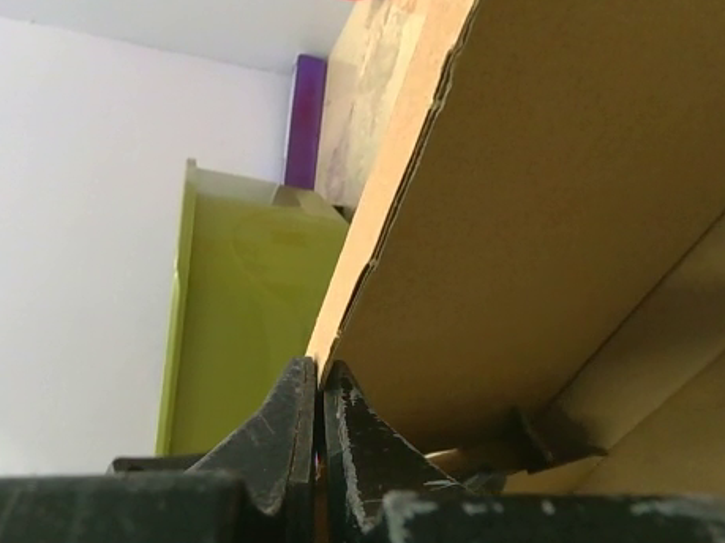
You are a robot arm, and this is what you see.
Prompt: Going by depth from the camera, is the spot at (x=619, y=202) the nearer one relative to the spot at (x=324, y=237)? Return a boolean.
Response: True

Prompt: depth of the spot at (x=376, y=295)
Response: Approximately 13.0 cm

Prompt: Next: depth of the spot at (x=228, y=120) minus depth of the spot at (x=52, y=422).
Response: Approximately 14.0 cm

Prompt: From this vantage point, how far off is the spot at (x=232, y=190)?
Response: Approximately 53.7 cm

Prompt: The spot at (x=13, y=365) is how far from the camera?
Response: Approximately 71.7 cm

